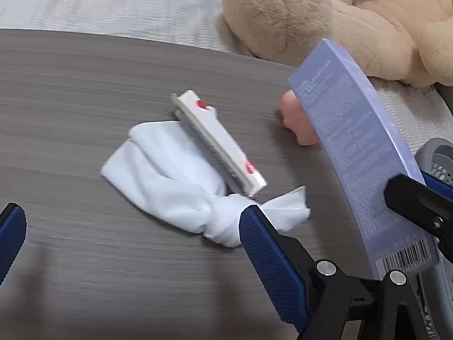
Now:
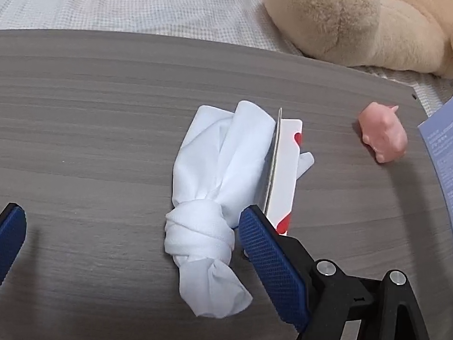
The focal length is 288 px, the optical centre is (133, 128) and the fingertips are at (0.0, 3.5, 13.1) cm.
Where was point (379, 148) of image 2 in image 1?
[298, 132]
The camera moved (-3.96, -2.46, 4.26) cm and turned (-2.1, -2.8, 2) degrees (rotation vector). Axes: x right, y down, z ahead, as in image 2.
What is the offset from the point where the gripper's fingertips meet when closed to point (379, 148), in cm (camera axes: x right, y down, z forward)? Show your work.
In image 1: (298, 132)
Lens distortion: too large to triangulate
Estimated depth ≈ 15.4 cm
Right of the camera ≈ 18.2 cm
Down from the camera ≈ 1.5 cm
From the fingertips = (right, down, depth) - fingertips = (18.2, 1.5, 15.4) - (0.0, 3.5, 13.1) = (18.2, -2.0, 2.3) cm
Between the fingers? no
